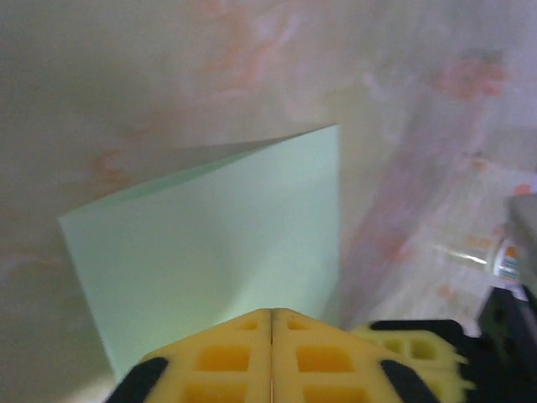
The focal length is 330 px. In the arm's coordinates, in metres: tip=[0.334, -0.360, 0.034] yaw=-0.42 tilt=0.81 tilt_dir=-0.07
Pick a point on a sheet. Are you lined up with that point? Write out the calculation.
Sheet: pixel (210, 243)
Where the gripper would land if lowered vertically: (232, 281)
Error right in the image ≈ -0.009 m
Error up in the image ≈ 0.015 m
Image right, in the arm's axes = (cos(yaw), sin(yaw)) = (cos(-0.42), sin(-0.42)) = (0.913, -0.408)
Image up, in the arm's axes = (-sin(yaw), cos(yaw)) = (0.408, 0.913)
Move = error right × image right + error up × image up = -0.009 × (0.913, -0.408) + 0.015 × (0.408, 0.913) = (-0.002, 0.017) m
Target = tip + move = (0.334, -0.360) + (-0.002, 0.017) = (0.332, -0.343) m
Length of the move = √((-0.002)² + 0.017²) = 0.017 m
Lined up (within 0.02 m)? 0.017 < 0.02, so yes
